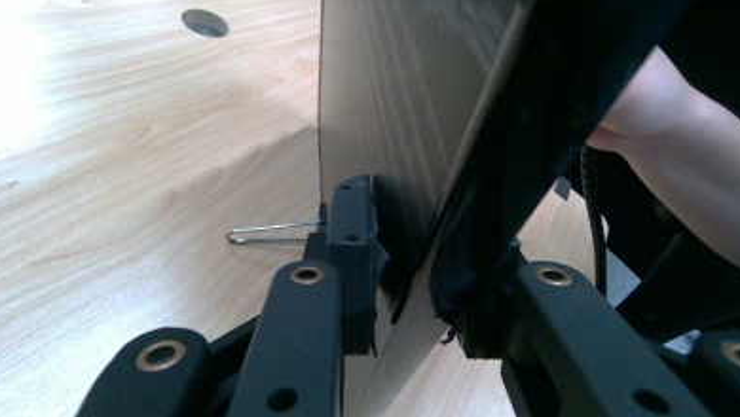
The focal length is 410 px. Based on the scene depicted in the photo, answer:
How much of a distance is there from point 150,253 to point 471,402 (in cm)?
25.6

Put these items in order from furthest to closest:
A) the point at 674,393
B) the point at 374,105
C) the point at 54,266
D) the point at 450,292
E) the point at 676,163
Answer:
the point at 676,163, the point at 54,266, the point at 374,105, the point at 450,292, the point at 674,393

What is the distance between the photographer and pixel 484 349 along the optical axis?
0.088 meters

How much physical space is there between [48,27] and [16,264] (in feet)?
0.756

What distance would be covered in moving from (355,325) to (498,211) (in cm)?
4.0

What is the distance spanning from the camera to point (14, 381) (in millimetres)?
204

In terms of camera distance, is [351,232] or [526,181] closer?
[526,181]

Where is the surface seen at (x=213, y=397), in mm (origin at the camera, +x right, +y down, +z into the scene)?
(-24, 29, 63)

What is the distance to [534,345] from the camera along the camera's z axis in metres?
0.073

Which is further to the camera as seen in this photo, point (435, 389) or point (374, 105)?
point (435, 389)

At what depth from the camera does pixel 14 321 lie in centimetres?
21.8

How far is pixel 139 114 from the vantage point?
33.4 cm

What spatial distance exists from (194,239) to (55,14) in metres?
0.259

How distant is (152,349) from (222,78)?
1.281 ft

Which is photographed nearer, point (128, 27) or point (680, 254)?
point (128, 27)

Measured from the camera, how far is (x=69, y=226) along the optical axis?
0.850 feet

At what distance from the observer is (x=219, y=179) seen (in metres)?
0.331

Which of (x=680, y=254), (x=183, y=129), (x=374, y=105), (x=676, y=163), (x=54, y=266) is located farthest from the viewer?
(x=680, y=254)

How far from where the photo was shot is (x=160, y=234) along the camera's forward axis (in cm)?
28.2

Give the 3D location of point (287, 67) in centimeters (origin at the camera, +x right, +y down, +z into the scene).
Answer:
(-9.3, -15.8, 45.8)

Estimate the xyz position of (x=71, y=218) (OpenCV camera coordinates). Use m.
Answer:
(-0.194, 0.007, 0.262)

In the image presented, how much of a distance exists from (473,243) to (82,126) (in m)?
0.339

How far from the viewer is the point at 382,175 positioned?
11.8 centimetres
